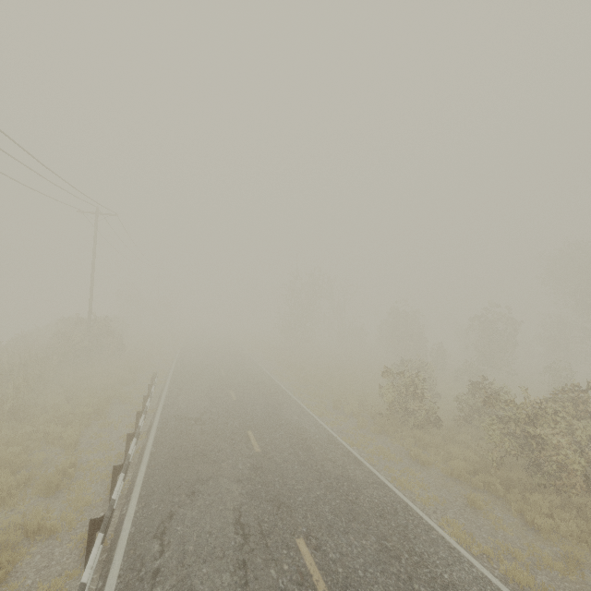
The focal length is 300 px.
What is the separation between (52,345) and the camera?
20688 mm

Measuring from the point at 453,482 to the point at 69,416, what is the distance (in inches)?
582

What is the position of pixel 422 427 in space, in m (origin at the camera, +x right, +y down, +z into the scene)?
(5.97, 6.19, 13.89)

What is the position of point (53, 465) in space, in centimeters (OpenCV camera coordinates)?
(-747, 525, 910)

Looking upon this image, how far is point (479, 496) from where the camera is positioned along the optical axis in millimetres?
8961

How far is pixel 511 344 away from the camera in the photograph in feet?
91.5

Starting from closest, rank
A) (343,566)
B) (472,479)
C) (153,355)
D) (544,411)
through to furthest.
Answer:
1. (343,566)
2. (472,479)
3. (544,411)
4. (153,355)

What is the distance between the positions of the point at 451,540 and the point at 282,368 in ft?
66.4

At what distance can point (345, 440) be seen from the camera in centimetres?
1231

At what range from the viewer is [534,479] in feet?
31.4

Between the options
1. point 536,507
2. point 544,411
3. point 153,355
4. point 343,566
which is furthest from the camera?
point 153,355

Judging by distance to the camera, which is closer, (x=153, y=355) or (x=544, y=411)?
(x=544, y=411)

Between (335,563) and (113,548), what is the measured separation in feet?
15.1

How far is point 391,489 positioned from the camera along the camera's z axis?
8.97 m

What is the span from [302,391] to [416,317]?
2245 centimetres

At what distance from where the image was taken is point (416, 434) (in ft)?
41.3

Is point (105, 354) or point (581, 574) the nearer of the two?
point (581, 574)

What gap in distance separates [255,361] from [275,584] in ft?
76.0

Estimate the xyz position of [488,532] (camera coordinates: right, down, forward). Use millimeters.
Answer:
(5043, 6175, 7703)

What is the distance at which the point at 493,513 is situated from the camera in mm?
8477

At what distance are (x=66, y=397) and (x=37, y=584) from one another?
11.4 meters

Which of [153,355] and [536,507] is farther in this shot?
[153,355]

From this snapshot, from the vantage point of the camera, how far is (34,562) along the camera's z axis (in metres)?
5.82
